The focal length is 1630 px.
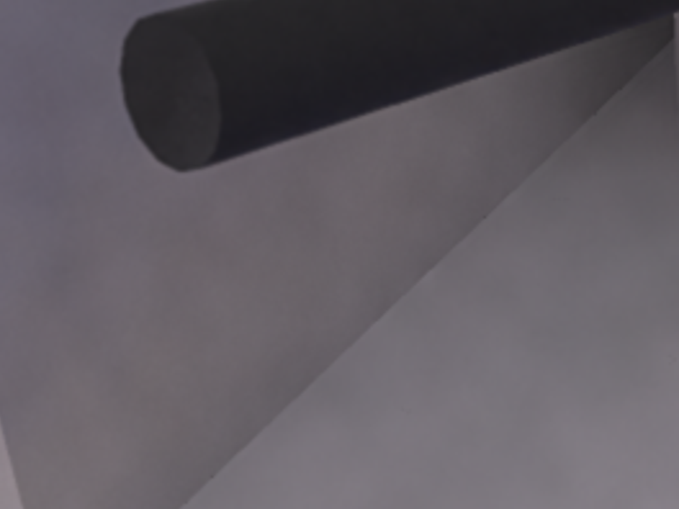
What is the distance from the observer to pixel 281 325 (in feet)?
1.088

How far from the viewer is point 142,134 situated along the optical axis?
0.223 meters

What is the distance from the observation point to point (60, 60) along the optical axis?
10.16 inches

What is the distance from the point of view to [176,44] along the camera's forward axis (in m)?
0.211

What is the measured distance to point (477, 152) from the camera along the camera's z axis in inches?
14.99

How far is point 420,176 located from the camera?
0.362 m

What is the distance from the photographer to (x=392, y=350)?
353 mm

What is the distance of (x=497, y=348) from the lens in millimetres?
351
